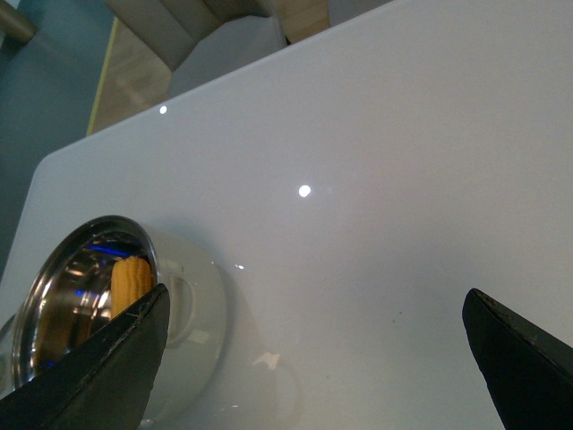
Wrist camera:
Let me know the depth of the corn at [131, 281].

44.6 cm, roughly.

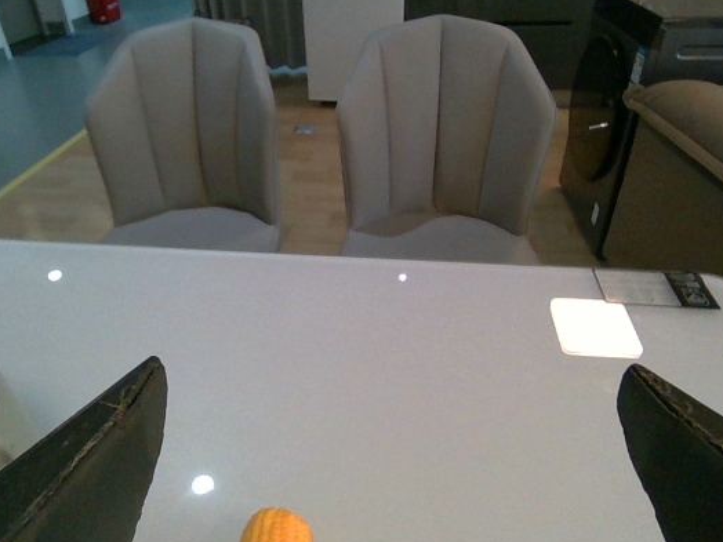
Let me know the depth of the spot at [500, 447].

51.2 cm, roughly.

